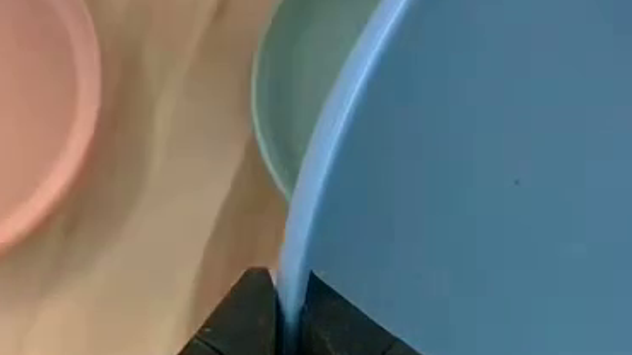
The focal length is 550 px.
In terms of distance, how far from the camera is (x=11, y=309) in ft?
0.816

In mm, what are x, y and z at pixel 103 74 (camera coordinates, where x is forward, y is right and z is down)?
(277, -111, -54)

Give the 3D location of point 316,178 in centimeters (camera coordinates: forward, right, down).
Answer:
(8.7, 0.0, 0.0)

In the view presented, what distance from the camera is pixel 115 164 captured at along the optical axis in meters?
0.273

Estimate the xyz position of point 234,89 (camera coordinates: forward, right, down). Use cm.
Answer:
(29.7, -4.4, -4.7)

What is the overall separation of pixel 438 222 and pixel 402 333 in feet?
0.084

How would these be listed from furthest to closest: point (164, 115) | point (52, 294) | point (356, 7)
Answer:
point (356, 7), point (164, 115), point (52, 294)

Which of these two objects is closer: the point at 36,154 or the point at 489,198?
the point at 489,198

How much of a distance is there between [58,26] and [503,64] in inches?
9.00

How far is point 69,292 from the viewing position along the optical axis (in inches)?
10.15

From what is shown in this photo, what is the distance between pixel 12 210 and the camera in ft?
0.827

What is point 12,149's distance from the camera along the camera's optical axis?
0.256 m

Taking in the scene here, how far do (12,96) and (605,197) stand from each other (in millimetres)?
253

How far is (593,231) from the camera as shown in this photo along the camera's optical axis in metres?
0.166

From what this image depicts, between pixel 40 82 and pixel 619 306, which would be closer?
pixel 619 306

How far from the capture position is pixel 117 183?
0.272 metres

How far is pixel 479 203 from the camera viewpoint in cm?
13.5

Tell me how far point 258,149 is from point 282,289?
0.685 feet

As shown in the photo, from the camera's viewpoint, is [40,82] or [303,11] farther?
[303,11]

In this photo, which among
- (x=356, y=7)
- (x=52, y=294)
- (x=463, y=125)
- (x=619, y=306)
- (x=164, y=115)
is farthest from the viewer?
(x=356, y=7)

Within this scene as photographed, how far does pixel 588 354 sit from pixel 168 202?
0.192 metres

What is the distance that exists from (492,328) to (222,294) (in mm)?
164

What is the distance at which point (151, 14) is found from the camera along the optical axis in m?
0.288
